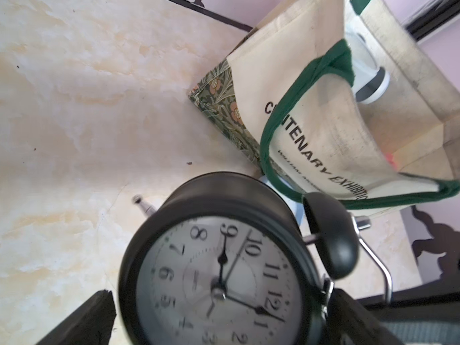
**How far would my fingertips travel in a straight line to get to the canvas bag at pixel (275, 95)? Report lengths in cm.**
Looks like 21.6 centimeters.

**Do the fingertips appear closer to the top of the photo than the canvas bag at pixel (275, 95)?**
No.

